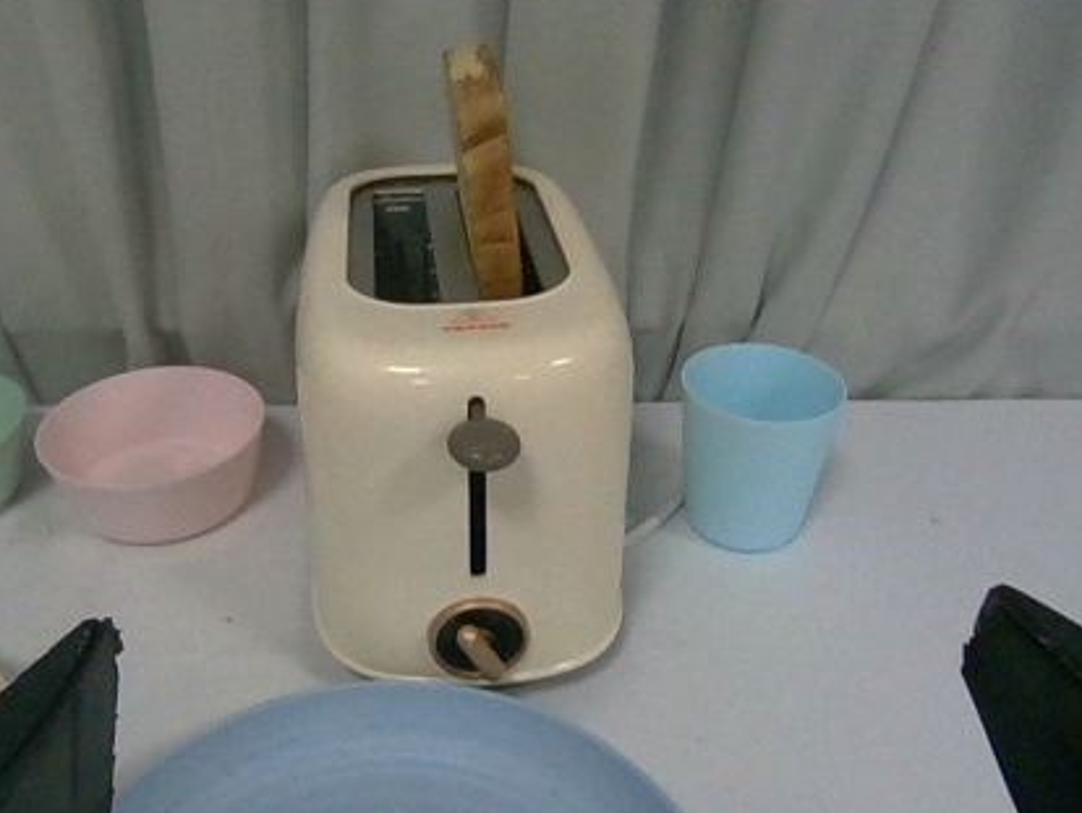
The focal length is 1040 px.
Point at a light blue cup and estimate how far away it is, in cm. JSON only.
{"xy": [756, 503], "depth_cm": 49.0}
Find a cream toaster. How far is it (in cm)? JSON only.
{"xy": [463, 419], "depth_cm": 35.9}
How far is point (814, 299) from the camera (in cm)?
56.8
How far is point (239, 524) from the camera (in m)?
0.539
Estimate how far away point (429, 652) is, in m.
0.409
